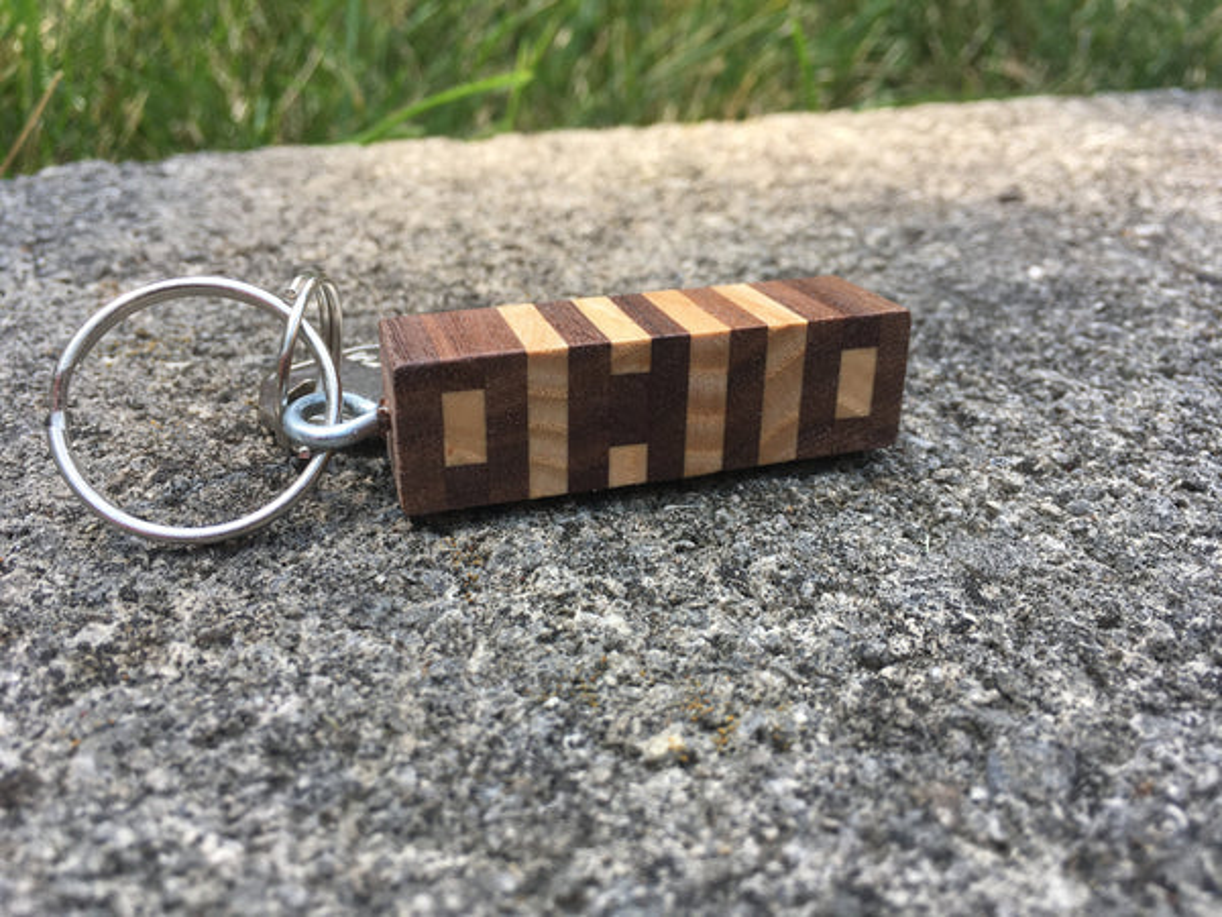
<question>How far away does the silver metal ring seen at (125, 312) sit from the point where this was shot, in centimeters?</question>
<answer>roughly 15.9 cm</answer>
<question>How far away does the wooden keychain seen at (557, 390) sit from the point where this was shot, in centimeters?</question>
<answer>roughly 16.2 cm</answer>
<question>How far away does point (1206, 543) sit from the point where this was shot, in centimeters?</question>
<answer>roughly 16.5 cm</answer>
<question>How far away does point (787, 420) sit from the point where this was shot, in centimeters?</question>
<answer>roughly 17.1 cm</answer>
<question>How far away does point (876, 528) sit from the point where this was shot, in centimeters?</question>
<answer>roughly 16.7 cm</answer>
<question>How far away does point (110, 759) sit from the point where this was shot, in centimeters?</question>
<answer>roughly 13.8 cm</answer>
